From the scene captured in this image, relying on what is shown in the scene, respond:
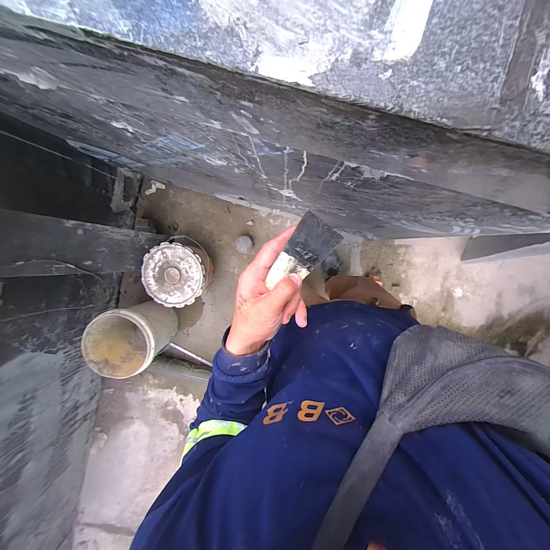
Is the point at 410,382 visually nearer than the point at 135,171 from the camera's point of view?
Yes

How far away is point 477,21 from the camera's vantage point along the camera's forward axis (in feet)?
0.523

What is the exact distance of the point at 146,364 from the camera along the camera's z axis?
3.666ft

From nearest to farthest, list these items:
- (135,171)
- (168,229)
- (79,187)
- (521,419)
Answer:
(521,419), (79,187), (135,171), (168,229)

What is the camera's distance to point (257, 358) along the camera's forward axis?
32.1cm

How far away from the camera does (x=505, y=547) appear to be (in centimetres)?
13.2

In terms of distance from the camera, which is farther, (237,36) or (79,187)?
(79,187)

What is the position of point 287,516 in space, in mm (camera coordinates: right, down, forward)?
(9, 166, 167)

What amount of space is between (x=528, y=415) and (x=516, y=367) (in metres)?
0.041

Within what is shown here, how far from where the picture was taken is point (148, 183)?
50.40 inches

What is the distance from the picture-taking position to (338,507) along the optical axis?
16.3cm

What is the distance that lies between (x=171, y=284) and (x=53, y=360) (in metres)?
0.624

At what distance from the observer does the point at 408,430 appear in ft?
0.696

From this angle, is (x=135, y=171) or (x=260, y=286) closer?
(x=260, y=286)

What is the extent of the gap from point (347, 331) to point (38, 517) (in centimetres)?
198.2

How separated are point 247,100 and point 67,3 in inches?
5.14

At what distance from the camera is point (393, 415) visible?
0.707 feet

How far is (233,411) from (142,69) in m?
0.397

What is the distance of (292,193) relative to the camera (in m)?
0.703

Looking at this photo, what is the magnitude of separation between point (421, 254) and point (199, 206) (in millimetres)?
1215

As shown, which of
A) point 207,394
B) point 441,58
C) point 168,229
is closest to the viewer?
point 441,58

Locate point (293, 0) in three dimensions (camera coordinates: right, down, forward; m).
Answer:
(0.013, -0.183, 0.163)

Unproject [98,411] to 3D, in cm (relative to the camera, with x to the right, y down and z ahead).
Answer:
(-110.3, 85.1, 152.1)
